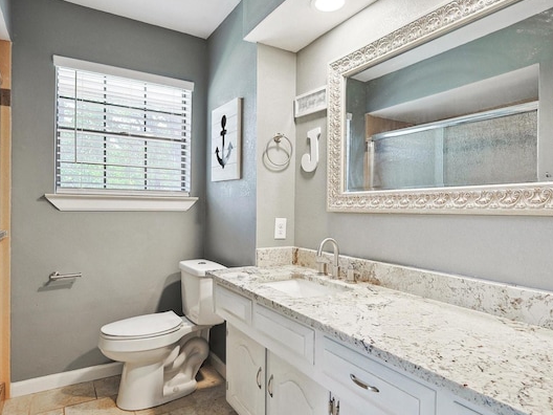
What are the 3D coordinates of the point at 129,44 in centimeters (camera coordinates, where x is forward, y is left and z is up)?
(249, 108, 119)

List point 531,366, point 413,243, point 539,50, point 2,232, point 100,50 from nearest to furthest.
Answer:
point 531,366 → point 539,50 → point 413,243 → point 2,232 → point 100,50

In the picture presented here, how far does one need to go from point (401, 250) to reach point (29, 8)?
265 centimetres

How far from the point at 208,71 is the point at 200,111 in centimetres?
32

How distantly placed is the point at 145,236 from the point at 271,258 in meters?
1.05

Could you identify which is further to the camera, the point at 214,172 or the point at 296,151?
the point at 214,172

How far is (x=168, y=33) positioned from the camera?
2629 millimetres

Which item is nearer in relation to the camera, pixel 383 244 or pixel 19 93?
pixel 383 244

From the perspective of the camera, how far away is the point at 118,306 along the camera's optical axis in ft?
8.16

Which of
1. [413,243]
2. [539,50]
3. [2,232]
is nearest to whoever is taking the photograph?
[539,50]

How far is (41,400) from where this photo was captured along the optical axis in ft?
6.98

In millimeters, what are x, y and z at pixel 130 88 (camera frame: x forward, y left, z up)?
(2519, 1077, 875)

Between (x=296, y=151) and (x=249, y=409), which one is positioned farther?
(x=296, y=151)

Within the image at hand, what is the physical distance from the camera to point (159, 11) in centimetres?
238

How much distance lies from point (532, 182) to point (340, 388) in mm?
877

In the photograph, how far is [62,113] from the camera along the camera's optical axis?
230 centimetres

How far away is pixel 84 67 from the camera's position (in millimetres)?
2328

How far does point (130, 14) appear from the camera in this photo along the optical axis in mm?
2429

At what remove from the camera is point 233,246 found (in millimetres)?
2364

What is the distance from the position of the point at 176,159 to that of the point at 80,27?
1.09 metres

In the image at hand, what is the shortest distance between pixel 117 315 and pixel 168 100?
1652 millimetres

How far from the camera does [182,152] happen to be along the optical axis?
2728mm

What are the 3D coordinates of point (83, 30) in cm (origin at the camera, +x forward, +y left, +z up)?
(234, 133, 121)
